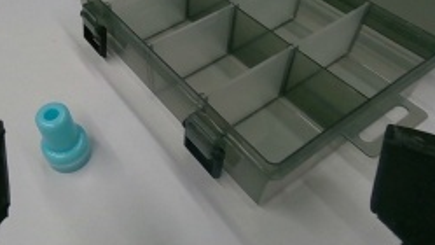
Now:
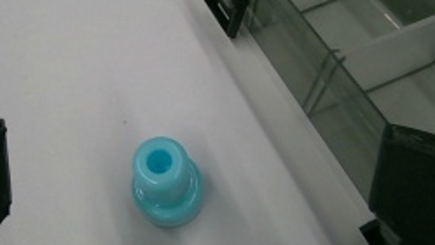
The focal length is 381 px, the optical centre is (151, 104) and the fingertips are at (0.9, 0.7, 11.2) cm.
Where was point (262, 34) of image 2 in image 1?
[124, 53]
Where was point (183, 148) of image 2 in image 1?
[67, 108]
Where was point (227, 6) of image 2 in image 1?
[95, 35]
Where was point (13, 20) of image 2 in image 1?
out of view
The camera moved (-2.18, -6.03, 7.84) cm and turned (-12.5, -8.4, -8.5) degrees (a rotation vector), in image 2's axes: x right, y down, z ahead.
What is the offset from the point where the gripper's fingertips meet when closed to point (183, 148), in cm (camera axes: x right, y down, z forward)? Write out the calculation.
Same point in image 1: (67, 108)
Lens distortion: small
Without the rotation = (67, 108) rotated by (12.5, 8.4, 8.5) degrees = (129, 16)
Parallax in y = 16 − 148 = -132 px
Pixels from centre = 16 − 104 = -88 px
Depth = (focal length × move down − pixels from centre × move ahead) / parallax = (381 × (-6.03) − (-88) × 7.84) / (-132) = (-2297.43 − (-689.92)) / (-132) = -1607.51 / (-132) = 12.2 cm
Right of the camera = (x − centre x) × depth / focal length = (183 − 151) × 12.2 / 381 = 1.0 cm
Down from the camera = (y − centre y) × depth / focal length = (148 − 104) × 12.2 / 381 = 1.4 cm
Offset = (right, down, depth) − fingertips = (1.0, 1.4, 12.2) − (0.9, 0.7, 11.2) = (0.1, 0.7, 1.0) cm
If I closed now, would that point be between the fingertips? maybe
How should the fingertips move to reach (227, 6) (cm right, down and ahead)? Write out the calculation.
Same point in image 1: (95, 35)
Lens distortion: small
Without the rotation = (95, 35) rotated by (12.5, 8.4, 8.5) degrees = (167, -59)
Parallax in y = -59 − 6 = -65 px
Pixels from centre = -59 − 104 = -163 px
Depth = (focal length × move down − pixels from centre × move ahead) / parallax = (381 × (-6.03) − (-163) × 7.84) / (-65) = (-2297.43 − (-1277.92)) / (-65) = -1019.51 / (-65) = 15.7 cm
Right of the camera = (x − centre x) × depth / focal length = (227 − 151) × 15.7 / 381 = 3.1 cm
Down from the camera = (y − centre y) × depth / focal length = (6 − 104) × 15.7 / 381 = -4.0 cm
Offset = (right, down, depth) − fingertips = (3.1, -4.0, 15.7) − (0.9, 0.7, 11.2) = (2.2, -4.7, 4.5) cm
If I closed now, would that point be between the fingertips? no
